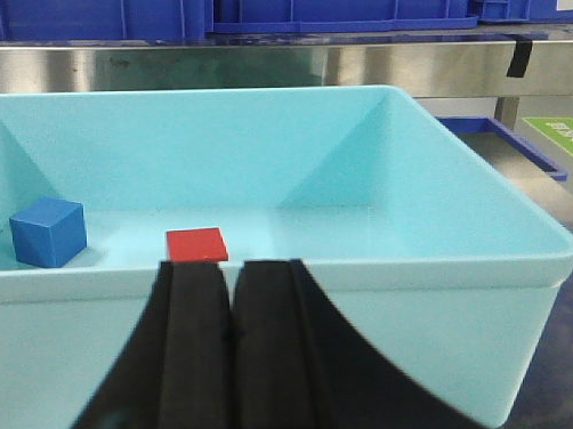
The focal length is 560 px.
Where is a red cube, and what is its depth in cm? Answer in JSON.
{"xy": [196, 245], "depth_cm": 35.1}
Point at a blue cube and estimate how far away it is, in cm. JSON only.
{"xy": [48, 231], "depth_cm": 36.4}
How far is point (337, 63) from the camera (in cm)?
57.3
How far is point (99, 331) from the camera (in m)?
0.225
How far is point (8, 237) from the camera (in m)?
0.418
